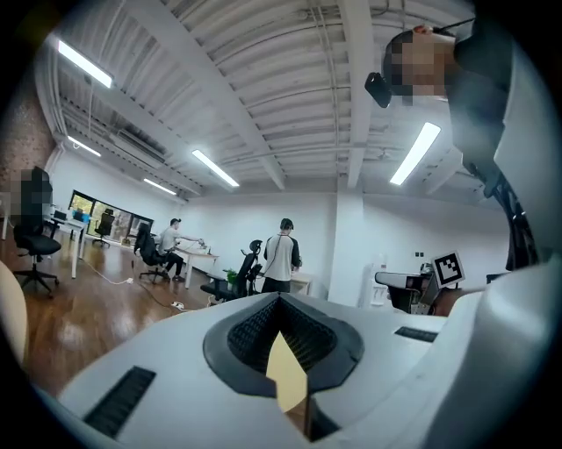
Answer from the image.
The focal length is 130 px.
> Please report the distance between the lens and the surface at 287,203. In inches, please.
around 126.6 inches
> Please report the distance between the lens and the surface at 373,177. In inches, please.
around 101.4 inches
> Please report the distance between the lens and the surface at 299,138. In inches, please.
around 79.7 inches
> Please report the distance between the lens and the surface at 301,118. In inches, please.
around 65.0 inches
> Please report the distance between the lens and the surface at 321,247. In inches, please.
around 107.3 inches
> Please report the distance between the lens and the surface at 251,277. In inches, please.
around 65.0 inches
